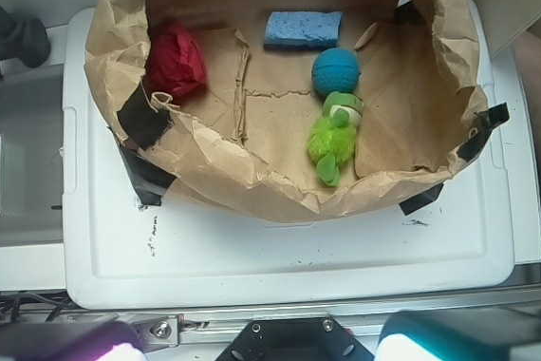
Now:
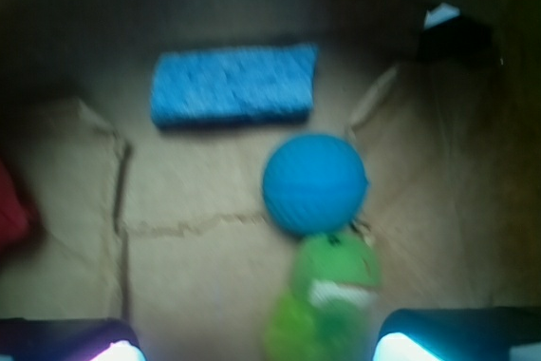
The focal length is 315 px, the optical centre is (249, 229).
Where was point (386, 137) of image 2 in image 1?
[374, 59]
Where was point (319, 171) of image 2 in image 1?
[337, 60]
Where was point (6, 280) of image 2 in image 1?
[186, 110]
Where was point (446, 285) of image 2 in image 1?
[401, 135]
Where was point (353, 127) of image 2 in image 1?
[356, 49]
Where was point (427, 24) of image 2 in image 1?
[398, 5]
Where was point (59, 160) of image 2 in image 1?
[217, 57]
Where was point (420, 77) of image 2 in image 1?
[394, 31]
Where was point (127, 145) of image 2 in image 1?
[249, 54]
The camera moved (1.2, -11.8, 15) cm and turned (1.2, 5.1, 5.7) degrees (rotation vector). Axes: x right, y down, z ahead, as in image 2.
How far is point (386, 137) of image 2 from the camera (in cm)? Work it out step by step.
Same point in image 1: (374, 59)
Lens distortion: too large to triangulate
Depth ≈ 13.9 cm
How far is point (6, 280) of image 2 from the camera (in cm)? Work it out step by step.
Same point in image 1: (186, 110)
Lens distortion: too large to triangulate
Depth ≈ 12.8 cm
